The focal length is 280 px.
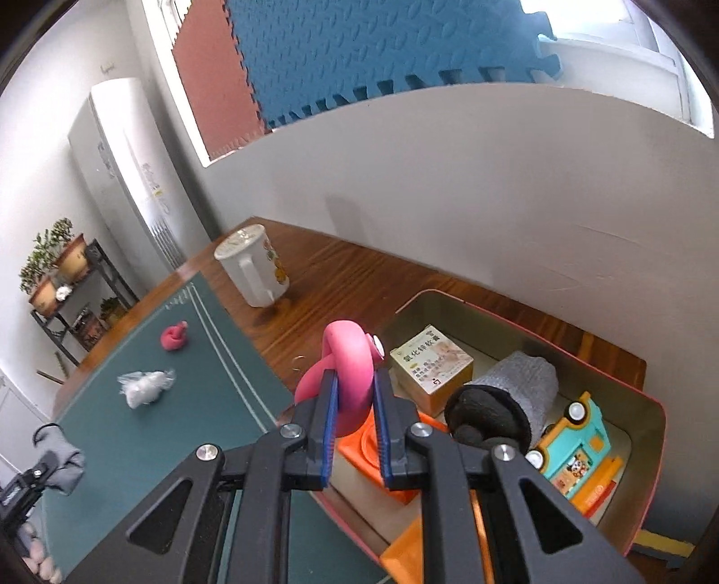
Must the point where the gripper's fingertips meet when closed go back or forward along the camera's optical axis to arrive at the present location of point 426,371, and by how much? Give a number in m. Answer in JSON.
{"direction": "forward", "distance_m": 0.067}

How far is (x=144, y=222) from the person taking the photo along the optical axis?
0.99 metres

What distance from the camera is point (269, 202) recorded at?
2.177 feet

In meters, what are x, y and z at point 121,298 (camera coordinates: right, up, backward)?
(-1.397, 0.039, -1.235)

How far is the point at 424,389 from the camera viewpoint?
185 mm

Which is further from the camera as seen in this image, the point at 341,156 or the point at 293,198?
the point at 293,198

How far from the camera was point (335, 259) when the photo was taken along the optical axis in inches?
18.19

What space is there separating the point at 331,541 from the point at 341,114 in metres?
0.46

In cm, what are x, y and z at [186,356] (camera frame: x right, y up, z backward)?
(-27.1, -8.5, -38.7)

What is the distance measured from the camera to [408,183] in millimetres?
300

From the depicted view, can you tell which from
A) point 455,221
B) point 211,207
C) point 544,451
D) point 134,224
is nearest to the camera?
point 544,451

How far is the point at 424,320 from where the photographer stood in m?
0.26

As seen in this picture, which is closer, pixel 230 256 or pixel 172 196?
pixel 230 256

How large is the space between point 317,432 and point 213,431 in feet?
0.88

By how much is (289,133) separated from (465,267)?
0.36m

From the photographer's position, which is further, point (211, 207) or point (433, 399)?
point (211, 207)

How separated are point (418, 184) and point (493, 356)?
202 millimetres

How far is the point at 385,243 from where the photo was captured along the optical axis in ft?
1.36

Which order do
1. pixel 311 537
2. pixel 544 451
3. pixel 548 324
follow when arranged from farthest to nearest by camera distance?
pixel 548 324
pixel 311 537
pixel 544 451

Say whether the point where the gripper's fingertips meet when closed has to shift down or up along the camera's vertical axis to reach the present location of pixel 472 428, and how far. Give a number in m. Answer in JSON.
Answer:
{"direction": "down", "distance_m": 0.031}

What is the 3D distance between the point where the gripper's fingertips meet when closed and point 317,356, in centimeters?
19.7

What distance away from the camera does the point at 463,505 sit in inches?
1.82

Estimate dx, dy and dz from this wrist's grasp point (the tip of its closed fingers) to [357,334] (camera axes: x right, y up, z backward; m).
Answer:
(0.001, 0.023, 0.011)

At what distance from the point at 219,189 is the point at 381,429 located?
1149 mm

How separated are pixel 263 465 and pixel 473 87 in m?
0.27

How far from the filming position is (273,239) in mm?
611

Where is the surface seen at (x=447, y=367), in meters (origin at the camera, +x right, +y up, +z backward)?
(0.070, -0.047, -0.193)
